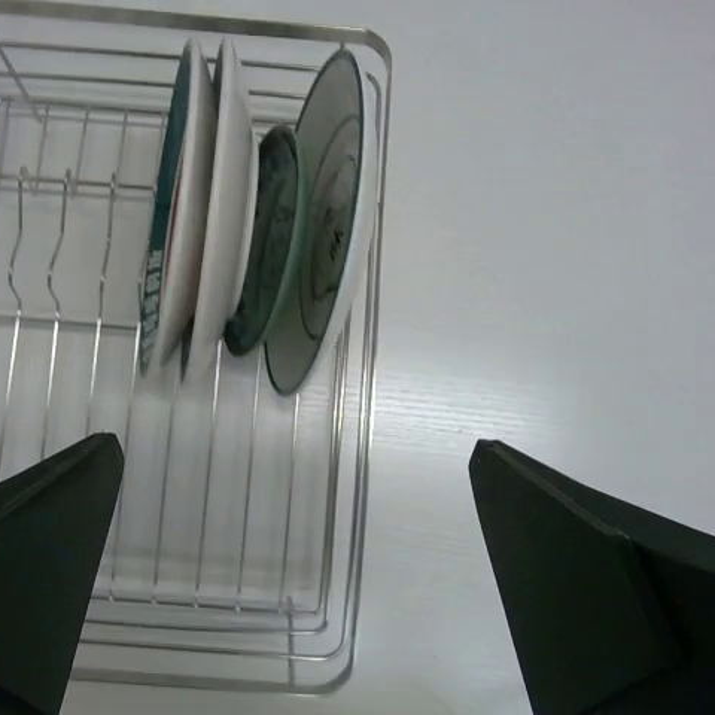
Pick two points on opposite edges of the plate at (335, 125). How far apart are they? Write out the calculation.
Real size: about 17.1 cm
Edge pixels: (305, 382), (353, 55)
Size in pixels = sqrt((353 - 305)^2 + (382 - 55)^2) = 331 px
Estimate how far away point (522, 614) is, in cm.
12.1
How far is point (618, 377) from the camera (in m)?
0.456
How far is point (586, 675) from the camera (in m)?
0.089
